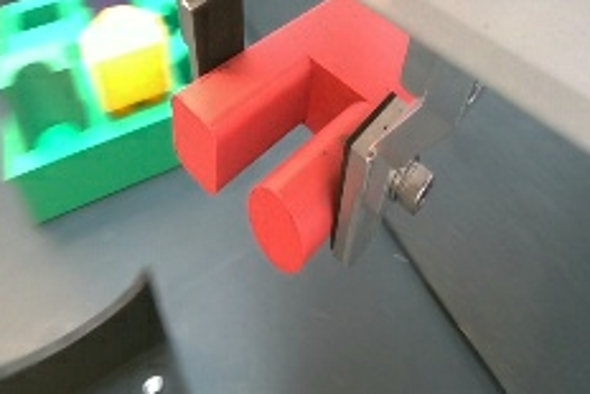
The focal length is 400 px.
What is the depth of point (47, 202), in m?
0.364
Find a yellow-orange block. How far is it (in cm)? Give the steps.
Pixel: (125, 49)
Edges: (89, 68), (166, 41)
Size in pixels = √((166 − 89)² + (68 − 41)²) = 82 px
Physical size ≈ 6.6 cm
Distance = focal length × physical size / size in pixels = 400 × 6.6 / 82 = 32.2 cm
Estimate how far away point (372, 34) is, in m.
0.163
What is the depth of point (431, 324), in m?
0.324
